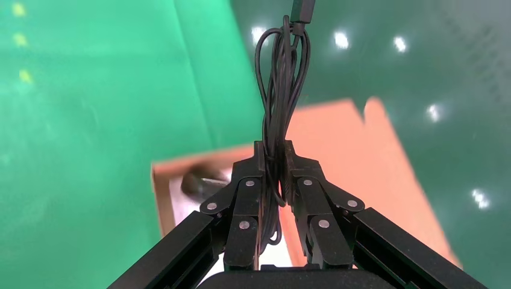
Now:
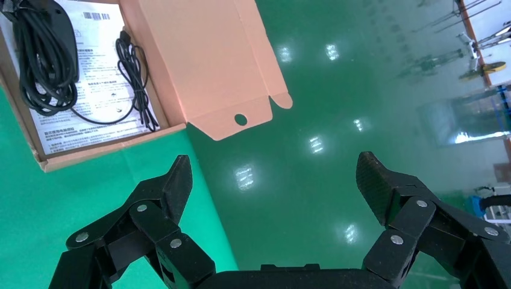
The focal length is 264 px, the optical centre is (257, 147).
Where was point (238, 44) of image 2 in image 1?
[393, 192]
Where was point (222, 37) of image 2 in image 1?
[376, 188]
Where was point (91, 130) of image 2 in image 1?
out of view
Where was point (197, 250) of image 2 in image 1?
on the gripper
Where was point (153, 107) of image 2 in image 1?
hidden
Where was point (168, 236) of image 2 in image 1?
on the gripper
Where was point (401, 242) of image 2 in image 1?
on the gripper
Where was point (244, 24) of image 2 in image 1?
[396, 164]
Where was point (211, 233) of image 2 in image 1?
out of view
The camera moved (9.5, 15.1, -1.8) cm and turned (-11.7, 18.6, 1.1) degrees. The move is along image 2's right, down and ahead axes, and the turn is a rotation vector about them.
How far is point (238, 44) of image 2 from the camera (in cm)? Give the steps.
Match in image 1: (393, 192)
Lens distortion: small
With the camera's turn undone = (393, 192) rotated by (11.7, -18.6, -1.1) degrees = (296, 134)
Shift in y = 134 − 44 = 90 px
Pixels from centre = 134 − 147 = -13 px
Depth = (focal length × move down − pixels from centre × move ahead) / shift = (264 × 15.1 − (-13) × (-1.8)) / 90 = (3986.4 − 23.4) / 90 = 3963 / 90 = 44.0 cm
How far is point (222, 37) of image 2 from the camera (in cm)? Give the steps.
Match in image 1: (376, 188)
Lens distortion: small
With the camera's turn undone = (376, 188) rotated by (11.7, -18.6, -1.1) degrees = (283, 131)
Shift in y = 131 − 37 = 94 px
Pixels from centre = 131 − 147 = -16 px
Depth = (focal length × move down − pixels from centre × move ahead) / shift = (264 × 15.1 − (-16) × (-1.8)) / 94 = (3986.4 − 28.8) / 94 = 3957.6 / 94 = 42.1 cm
